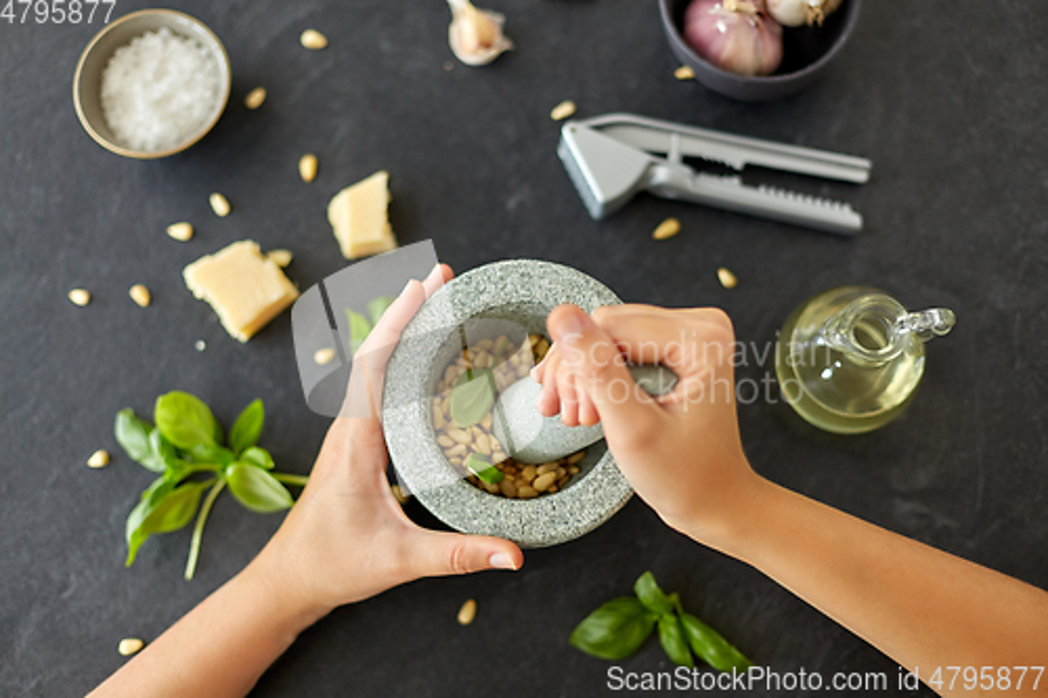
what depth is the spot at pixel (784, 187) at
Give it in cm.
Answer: Maybe 53.3 centimetres.
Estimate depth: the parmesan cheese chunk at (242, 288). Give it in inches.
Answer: Its depth is about 20.2 inches.
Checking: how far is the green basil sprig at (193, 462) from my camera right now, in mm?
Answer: Around 510 millimetres.
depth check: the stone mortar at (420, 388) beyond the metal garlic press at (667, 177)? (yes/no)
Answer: no
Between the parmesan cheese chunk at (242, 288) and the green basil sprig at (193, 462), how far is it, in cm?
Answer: Just about 10.3 centimetres.
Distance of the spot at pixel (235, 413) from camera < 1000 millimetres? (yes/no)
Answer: yes
